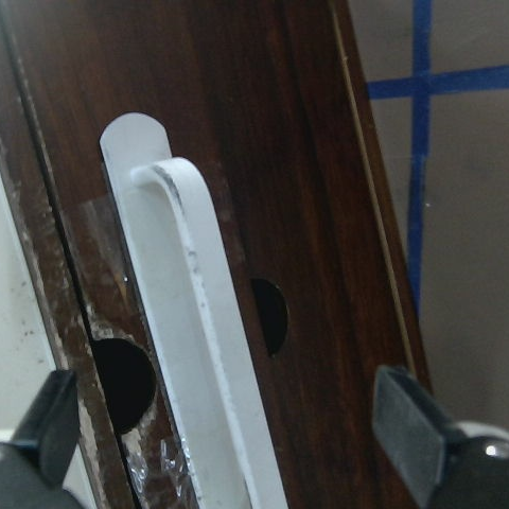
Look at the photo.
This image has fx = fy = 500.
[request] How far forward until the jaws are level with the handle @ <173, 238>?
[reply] 4.0 cm
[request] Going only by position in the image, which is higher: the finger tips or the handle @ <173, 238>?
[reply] the handle @ <173, 238>
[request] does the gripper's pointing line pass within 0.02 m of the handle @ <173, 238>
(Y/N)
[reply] N
